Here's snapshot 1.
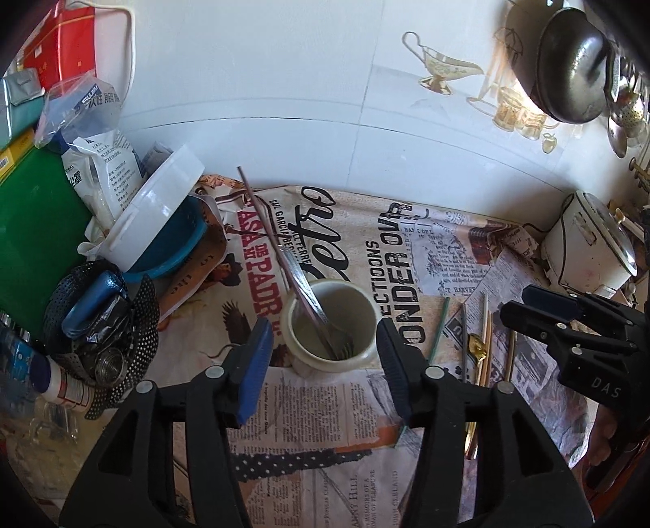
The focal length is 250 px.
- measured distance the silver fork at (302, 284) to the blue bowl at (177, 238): 20 centimetres
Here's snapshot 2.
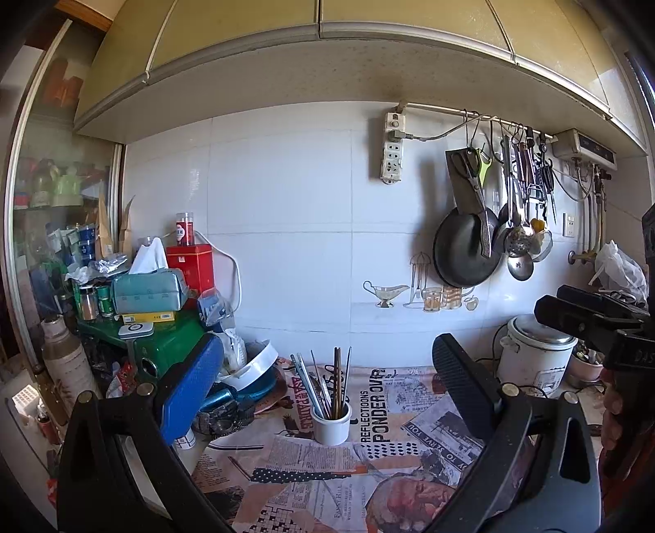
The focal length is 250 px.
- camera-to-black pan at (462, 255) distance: 59 centimetres
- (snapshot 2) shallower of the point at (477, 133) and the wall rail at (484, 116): the wall rail at (484, 116)
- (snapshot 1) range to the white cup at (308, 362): 19 centimetres
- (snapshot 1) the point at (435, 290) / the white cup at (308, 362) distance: 26 centimetres
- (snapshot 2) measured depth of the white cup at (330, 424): 45 centimetres
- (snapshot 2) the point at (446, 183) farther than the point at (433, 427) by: 13 centimetres
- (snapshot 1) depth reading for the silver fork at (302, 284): 22 centimetres
